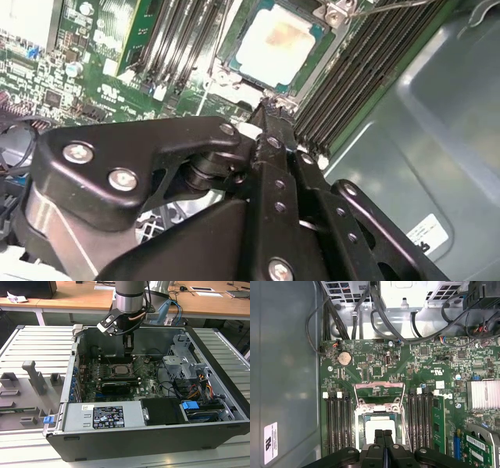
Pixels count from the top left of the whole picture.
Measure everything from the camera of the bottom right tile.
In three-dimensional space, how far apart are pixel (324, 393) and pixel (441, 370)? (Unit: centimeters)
about 18.0 cm
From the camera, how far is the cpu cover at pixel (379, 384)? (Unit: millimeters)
about 237 mm
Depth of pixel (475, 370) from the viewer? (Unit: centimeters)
about 23.8 cm
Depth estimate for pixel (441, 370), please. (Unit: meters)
about 0.238 m
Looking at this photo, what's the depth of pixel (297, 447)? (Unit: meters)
about 0.170 m
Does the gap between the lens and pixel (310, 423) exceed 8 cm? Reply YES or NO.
YES
